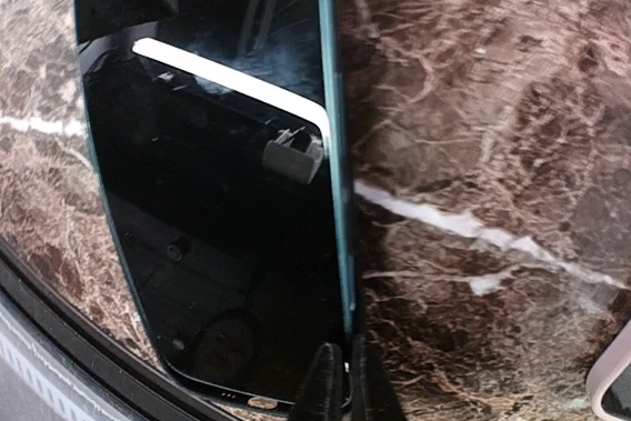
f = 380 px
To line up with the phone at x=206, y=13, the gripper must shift left.
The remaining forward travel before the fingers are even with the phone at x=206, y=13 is 1.9cm.
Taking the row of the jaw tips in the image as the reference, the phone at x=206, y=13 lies above it.
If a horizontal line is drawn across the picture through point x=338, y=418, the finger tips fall above it.
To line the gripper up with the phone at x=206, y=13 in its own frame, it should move 3.0cm to the left and 8.5cm up.
